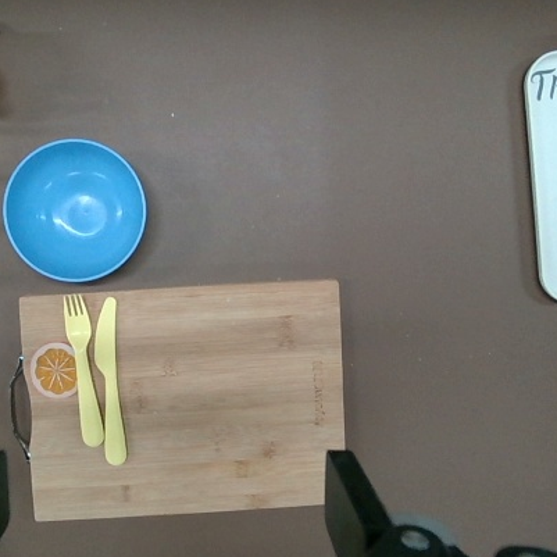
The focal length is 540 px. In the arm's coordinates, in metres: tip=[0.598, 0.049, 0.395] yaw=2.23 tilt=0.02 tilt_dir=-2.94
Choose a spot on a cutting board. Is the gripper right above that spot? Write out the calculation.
Cutting board: pixel (229, 367)
Spot straight below the gripper: (189, 292)
Gap right in the image ≈ 0.041 m
Gap up in the image ≈ -0.078 m
Image right, in the arm's axes = (cos(yaw), sin(yaw)) = (cos(2.23), sin(2.23)) = (-0.612, 0.790)
Image up, in the arm's axes = (-sin(yaw), cos(yaw)) = (-0.790, -0.612)
Move = gap right × image right + gap up × image up = 0.041 × (-0.612, 0.790) + (-0.078) × (-0.790, -0.612) = (0.037, 0.080) m
Goal = tip + move = (0.598, 0.049) + (0.037, 0.080) = (0.635, 0.129) m
Distance to move = √(0.037² + 0.080²) = 0.088 m
Lined up (within 0.02 m)? 0.088 ≥ 0.02, so no
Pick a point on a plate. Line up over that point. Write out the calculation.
Plate: pixel (75, 210)
Spot straight below the gripper: (189, 292)
Gap right in the image ≈ -0.115 m
Gap up in the image ≈ 0.087 m
Image right, in the arm's axes = (cos(yaw), sin(yaw)) = (cos(2.23), sin(2.23)) = (-0.612, 0.790)
Image up, in the arm's axes = (-sin(yaw), cos(yaw)) = (-0.790, -0.612)
Move = gap right × image right + gap up × image up = -0.115 × (-0.612, 0.790) + 0.087 × (-0.790, -0.612) = (0.002, -0.144) m
Goal = tip + move = (0.598, 0.049) + (0.002, -0.144) = (0.600, -0.095) m
Distance to move = √(0.002² + (-0.144)²) = 0.144 m
Lined up before the move (within 0.02 m)? 0.144 ≥ 0.02, so no
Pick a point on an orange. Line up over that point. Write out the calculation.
Orange: pixel (53, 370)
Spot straight below the gripper: (189, 292)
Gap right in the image ≈ -0.141 m
Gap up in the image ≈ -0.076 m
Image right, in the arm's axes = (cos(yaw), sin(yaw)) = (cos(2.23), sin(2.23)) = (-0.612, 0.790)
Image up, in the arm's axes = (-sin(yaw), cos(yaw)) = (-0.790, -0.612)
Move = gap right × image right + gap up × image up = -0.141 × (-0.612, 0.790) + (-0.076) × (-0.790, -0.612) = (0.146, -0.065) m
Goal = tip + move = (0.598, 0.049) + (0.146, -0.065) = (0.744, -0.016) m
Distance to move = √(0.146² + (-0.065)²) = 0.160 m
Lined up before the move (within 0.02 m)? 0.160 ≥ 0.02, so no
